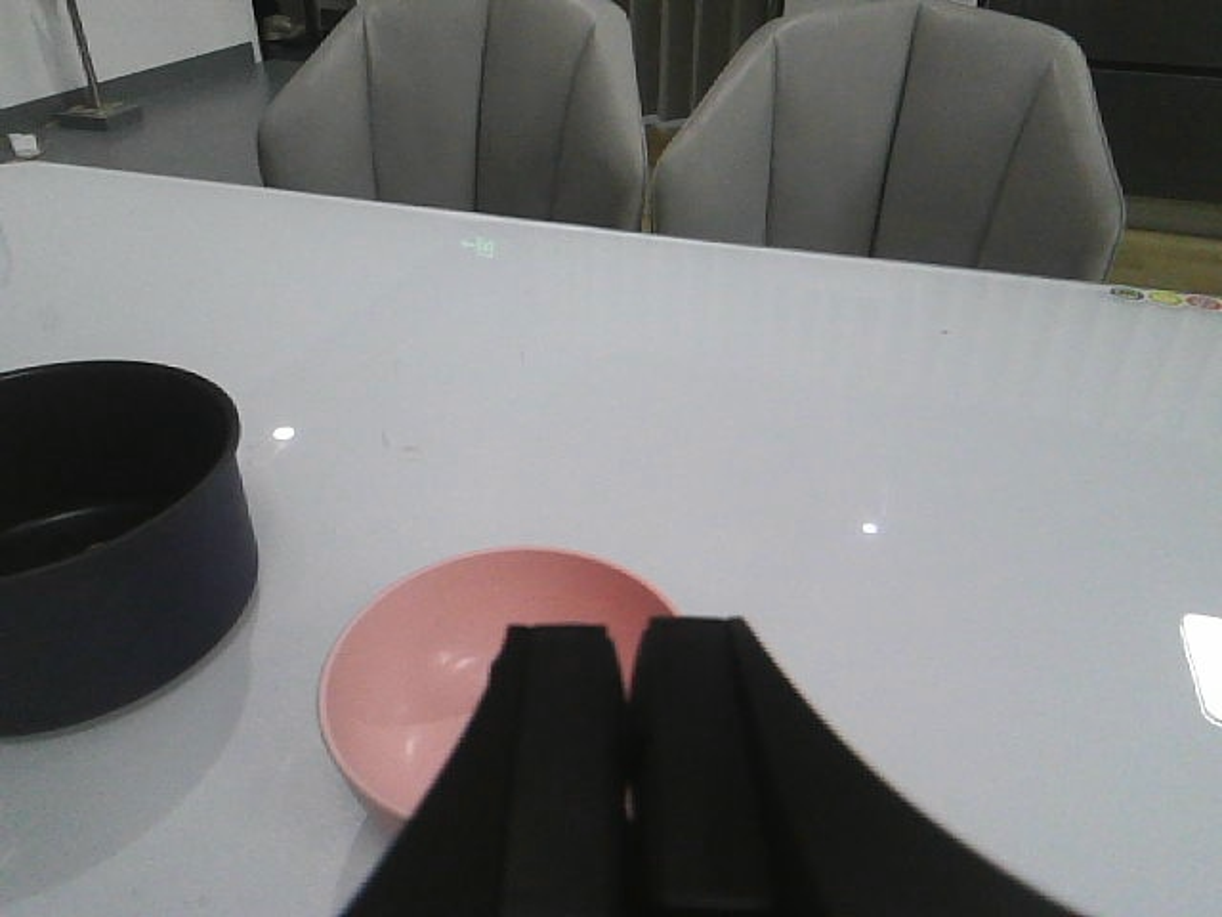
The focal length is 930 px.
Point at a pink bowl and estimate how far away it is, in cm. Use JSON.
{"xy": [405, 673], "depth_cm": 37.1}
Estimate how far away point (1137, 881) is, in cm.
32.8
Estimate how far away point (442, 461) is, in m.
0.548
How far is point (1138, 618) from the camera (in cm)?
44.0
